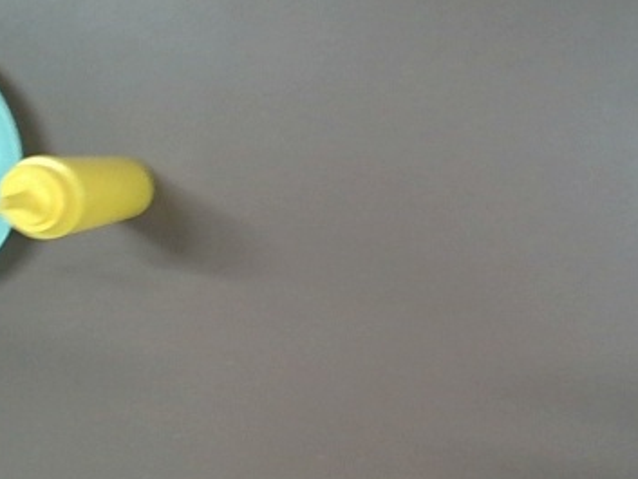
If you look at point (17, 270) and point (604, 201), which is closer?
point (604, 201)

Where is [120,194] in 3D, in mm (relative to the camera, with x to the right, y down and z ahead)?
(-134, -29, 486)

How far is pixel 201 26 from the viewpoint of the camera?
1.744 ft

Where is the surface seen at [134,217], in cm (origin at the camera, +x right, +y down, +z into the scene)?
(-14.2, -1.6, 55.4)

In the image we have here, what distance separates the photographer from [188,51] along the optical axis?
1.754 ft

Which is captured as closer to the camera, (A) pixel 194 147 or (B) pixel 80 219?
(B) pixel 80 219

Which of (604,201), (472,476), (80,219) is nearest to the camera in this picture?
(80,219)

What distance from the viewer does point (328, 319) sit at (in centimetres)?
54.7

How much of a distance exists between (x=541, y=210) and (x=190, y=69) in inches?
11.03

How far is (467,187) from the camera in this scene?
20.65 inches

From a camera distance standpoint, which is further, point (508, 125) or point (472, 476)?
point (472, 476)

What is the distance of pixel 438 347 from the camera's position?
21.30 inches

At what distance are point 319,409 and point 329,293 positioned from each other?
0.096 meters

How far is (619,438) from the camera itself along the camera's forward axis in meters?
0.533

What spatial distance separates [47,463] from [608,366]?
0.470 meters

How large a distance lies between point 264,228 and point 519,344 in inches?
8.55

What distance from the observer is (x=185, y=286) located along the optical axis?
0.556 meters

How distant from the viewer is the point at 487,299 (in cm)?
53.2

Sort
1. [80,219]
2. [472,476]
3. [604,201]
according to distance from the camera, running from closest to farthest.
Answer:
[80,219] < [604,201] < [472,476]

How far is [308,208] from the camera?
21.19 inches

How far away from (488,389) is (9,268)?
0.394 m

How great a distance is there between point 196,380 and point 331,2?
30.7 cm

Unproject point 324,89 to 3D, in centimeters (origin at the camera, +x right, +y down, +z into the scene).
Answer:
(0.5, -10.9, 52.7)
